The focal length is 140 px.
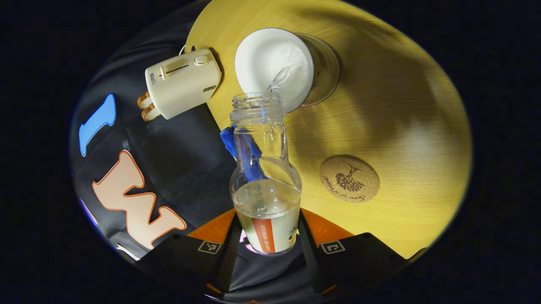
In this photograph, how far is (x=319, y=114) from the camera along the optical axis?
0.143 meters

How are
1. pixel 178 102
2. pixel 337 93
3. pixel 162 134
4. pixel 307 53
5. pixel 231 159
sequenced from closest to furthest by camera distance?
pixel 307 53 → pixel 337 93 → pixel 178 102 → pixel 162 134 → pixel 231 159

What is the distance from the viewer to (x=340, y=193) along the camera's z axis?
18.9cm

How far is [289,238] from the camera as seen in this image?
0.345 ft

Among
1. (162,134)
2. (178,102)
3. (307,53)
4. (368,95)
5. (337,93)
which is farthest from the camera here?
(162,134)

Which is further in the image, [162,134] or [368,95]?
[162,134]

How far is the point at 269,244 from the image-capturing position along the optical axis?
0.099m

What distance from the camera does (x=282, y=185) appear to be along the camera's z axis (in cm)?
9.0

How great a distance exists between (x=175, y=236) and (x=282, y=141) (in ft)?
0.365

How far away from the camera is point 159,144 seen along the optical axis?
1.115ft

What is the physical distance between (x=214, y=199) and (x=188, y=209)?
0.367 feet

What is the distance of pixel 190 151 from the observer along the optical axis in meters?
0.409

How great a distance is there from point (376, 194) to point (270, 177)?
0.518 feet

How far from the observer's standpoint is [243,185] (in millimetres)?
90

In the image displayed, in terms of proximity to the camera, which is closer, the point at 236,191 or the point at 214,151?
the point at 236,191

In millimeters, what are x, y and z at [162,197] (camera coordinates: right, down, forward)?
(-365, 169, 324)

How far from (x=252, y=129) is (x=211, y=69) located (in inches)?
9.46

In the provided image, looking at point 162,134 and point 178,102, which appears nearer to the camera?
point 178,102

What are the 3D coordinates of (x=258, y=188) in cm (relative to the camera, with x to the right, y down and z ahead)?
(-0.8, 2.6, 8.8)

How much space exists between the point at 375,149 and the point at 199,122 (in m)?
0.504

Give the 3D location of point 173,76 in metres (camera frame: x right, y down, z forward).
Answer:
(-0.182, -0.166, 0.163)

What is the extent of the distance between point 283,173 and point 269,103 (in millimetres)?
53

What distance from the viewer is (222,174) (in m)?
0.472
